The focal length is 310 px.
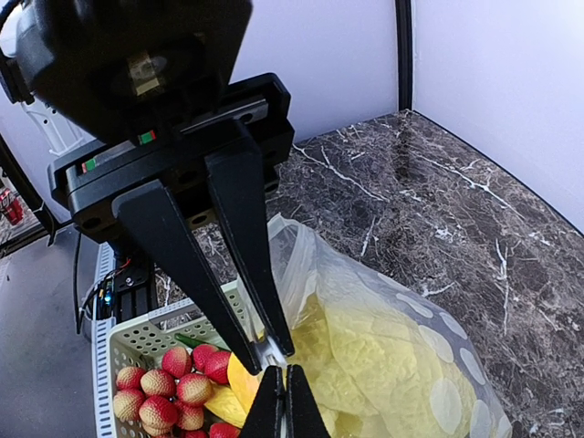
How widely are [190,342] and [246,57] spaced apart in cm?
56.4

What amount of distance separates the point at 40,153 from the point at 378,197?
28.86 inches

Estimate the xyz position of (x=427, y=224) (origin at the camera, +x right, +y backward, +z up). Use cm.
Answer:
(23.7, -47.8, -0.8)

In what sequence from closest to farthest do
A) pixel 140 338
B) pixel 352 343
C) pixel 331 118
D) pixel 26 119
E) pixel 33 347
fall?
pixel 352 343 → pixel 140 338 → pixel 33 347 → pixel 26 119 → pixel 331 118

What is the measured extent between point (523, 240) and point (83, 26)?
570 mm

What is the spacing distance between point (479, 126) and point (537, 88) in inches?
7.19

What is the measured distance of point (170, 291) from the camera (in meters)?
0.467

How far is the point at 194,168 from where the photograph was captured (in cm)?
10.4

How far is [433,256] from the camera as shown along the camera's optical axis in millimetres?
431

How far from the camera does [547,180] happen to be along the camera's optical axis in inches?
17.91

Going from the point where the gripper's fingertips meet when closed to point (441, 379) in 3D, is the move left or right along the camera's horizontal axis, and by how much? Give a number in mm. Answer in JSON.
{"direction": "right", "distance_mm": 69}

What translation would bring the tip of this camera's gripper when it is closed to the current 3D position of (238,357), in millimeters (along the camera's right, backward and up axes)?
(-17, -12, 2)

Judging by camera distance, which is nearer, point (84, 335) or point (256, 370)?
point (256, 370)

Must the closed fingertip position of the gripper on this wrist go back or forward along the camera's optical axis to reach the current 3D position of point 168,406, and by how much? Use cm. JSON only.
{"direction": "forward", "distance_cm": 16.3}

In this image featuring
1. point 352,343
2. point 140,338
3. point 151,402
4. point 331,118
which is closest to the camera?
point 352,343

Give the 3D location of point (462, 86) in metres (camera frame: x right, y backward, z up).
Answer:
(0.409, -0.591, 0.306)

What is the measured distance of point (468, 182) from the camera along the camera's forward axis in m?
0.529

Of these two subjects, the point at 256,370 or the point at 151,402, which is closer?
the point at 256,370

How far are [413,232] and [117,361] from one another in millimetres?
464

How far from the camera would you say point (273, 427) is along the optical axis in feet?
0.201

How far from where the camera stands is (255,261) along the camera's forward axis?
0.105 m

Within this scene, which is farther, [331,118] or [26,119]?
[331,118]

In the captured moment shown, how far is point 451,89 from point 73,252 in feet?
3.107

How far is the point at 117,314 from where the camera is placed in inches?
17.57

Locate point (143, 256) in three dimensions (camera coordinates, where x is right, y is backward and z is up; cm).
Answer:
(-25.0, -51.9, -6.6)

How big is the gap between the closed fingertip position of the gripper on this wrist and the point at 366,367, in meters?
0.041

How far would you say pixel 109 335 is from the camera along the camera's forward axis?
1.077 ft
